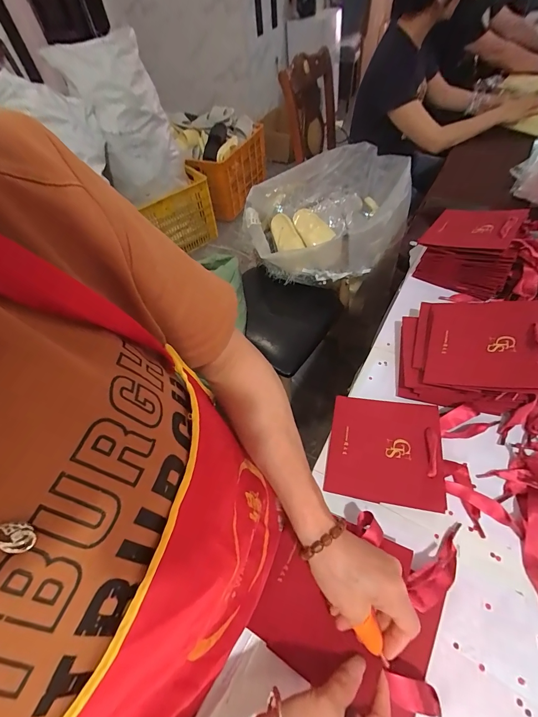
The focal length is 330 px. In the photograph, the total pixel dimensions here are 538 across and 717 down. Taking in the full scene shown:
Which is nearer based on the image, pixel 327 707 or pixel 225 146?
pixel 327 707

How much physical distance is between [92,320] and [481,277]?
2.061 feet

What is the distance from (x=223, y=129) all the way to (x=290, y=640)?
2825mm

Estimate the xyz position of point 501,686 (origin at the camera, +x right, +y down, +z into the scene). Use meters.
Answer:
(0.216, 0.305, 0.305)

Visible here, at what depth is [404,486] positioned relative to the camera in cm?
40.0

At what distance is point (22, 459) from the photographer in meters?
0.132

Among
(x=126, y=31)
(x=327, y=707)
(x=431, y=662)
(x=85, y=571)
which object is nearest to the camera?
(x=85, y=571)

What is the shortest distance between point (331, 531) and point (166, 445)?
188mm

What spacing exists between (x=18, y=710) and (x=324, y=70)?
203.4 centimetres

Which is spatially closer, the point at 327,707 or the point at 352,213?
the point at 327,707

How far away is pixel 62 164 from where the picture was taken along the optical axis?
0.165 meters

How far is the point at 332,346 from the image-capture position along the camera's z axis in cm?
173.4

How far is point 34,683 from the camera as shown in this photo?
0.118 metres

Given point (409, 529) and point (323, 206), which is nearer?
point (409, 529)

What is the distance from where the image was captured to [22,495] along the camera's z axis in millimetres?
131

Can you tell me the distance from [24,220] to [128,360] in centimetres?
7.8

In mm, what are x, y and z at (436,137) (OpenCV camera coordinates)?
(615, -813, 1205)

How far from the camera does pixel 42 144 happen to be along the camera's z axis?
16.1 cm

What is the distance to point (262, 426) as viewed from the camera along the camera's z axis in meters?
0.321

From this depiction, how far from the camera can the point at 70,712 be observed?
12.5cm

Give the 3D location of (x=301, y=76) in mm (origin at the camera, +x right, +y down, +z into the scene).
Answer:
(144, -1254, 1457)

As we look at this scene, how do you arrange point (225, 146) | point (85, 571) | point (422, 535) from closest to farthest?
point (85, 571) < point (422, 535) < point (225, 146)

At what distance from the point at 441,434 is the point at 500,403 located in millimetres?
100
